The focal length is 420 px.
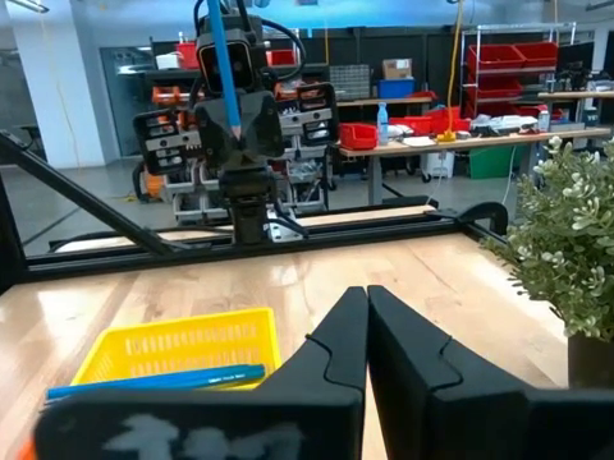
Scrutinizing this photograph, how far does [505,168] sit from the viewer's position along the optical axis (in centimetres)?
396.5

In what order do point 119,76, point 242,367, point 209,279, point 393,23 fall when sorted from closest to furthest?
point 242,367 < point 209,279 < point 393,23 < point 119,76

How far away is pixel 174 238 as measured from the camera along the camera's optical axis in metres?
0.765

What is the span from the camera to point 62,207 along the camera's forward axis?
385.4 centimetres

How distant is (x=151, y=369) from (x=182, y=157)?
0.200 metres

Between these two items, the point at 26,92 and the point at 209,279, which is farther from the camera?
the point at 26,92

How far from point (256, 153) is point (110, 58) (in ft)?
17.424

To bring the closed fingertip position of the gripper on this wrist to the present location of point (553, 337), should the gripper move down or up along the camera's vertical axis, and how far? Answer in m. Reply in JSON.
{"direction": "down", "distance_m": 0.091}

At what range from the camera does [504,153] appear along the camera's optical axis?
3908 mm

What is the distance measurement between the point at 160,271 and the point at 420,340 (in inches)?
24.41

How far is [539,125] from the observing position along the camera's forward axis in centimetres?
258.3

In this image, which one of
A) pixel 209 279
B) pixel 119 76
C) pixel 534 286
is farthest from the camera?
pixel 119 76

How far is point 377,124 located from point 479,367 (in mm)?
2384

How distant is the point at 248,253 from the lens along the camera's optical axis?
2.188 feet

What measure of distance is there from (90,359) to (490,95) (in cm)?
484.2

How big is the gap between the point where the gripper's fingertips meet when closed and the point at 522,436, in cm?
7.3

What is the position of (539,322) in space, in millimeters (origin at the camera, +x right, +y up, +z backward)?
(251, -100, -432)

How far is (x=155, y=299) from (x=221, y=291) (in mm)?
86

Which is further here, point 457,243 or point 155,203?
point 155,203

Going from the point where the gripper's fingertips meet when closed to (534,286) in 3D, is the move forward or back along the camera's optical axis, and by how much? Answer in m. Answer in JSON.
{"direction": "forward", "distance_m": 0.168}

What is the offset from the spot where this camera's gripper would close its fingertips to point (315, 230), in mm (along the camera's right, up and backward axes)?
(0, 18, -606)

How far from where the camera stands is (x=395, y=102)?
153.34 inches

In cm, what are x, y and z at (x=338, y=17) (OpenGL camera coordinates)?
(33.6, 225.9, -436.1)

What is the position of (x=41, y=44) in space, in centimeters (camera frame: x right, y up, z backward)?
(-288.7, 202.9, -459.5)

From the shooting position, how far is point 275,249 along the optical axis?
67.3cm

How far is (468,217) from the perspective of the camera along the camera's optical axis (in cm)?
70.4
